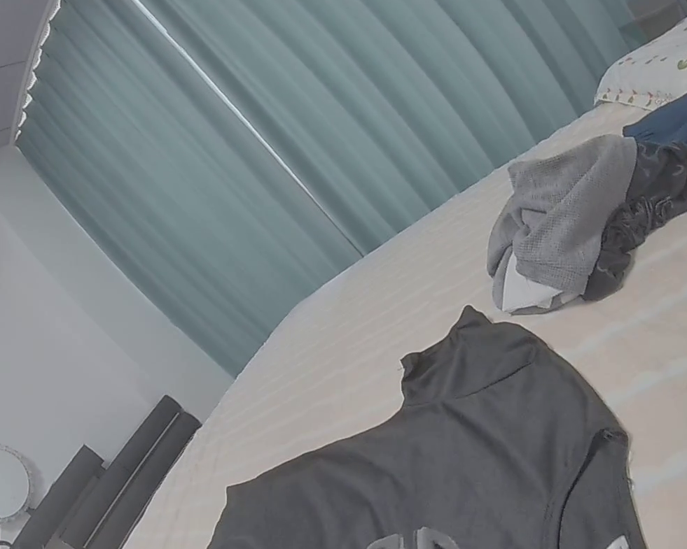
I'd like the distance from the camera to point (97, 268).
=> 2.47 metres
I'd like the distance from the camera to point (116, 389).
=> 2.21 metres
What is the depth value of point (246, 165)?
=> 1.87 metres
